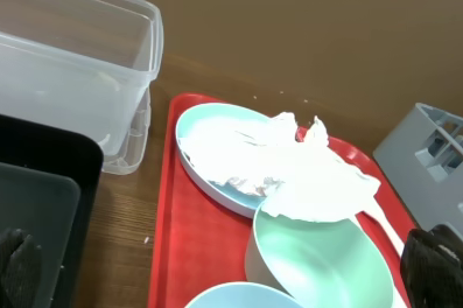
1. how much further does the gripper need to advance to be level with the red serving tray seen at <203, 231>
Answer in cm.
17.9cm
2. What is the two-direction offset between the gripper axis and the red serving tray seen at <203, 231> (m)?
Left by 0.015m, down by 0.162m
